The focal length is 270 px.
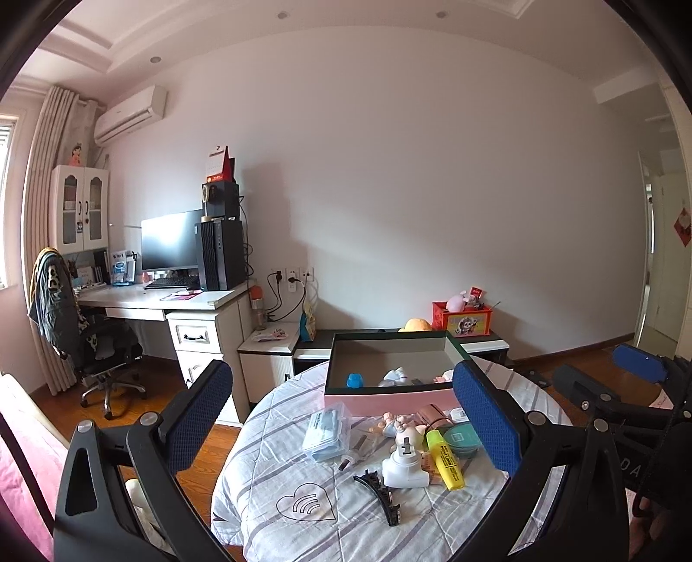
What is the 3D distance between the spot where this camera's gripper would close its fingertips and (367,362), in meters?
0.483

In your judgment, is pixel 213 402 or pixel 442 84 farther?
pixel 442 84

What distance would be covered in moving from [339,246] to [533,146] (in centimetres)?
163.5

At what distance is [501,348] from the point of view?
4.084 feet

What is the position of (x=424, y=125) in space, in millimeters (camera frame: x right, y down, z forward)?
(532, -1009, 1412)

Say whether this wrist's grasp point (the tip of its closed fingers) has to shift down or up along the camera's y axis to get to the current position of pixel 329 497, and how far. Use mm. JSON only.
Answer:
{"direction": "down", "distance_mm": 219}

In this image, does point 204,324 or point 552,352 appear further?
point 552,352

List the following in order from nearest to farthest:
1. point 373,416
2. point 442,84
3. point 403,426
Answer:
point 403,426
point 373,416
point 442,84

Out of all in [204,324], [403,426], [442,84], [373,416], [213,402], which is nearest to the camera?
[213,402]

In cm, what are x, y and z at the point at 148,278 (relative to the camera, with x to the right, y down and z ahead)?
(-142.8, -5.0, 161.8)

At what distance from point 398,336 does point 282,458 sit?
0.401m

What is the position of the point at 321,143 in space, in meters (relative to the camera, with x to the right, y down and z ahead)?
(-0.112, -0.863, 1.462)

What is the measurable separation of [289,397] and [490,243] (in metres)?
1.574

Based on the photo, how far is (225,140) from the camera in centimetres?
147.3

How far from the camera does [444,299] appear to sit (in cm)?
159.2

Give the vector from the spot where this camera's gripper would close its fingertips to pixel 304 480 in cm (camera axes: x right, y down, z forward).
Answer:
(-4.6, 21.4, 13.8)

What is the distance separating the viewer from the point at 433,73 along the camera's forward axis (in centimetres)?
132.4

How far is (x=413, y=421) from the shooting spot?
0.373 meters

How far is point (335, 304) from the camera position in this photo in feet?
5.339

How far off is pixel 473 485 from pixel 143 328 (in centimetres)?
241.9

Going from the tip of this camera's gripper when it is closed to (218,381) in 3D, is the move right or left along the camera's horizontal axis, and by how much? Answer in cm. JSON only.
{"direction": "left", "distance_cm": 4.7}

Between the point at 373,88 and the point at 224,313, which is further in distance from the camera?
the point at 373,88

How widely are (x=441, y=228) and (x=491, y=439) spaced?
1608mm

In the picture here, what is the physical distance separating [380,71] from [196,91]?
1361 millimetres

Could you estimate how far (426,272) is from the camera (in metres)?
1.568

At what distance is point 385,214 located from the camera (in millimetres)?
1523

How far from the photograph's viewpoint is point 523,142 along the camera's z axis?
1375 mm
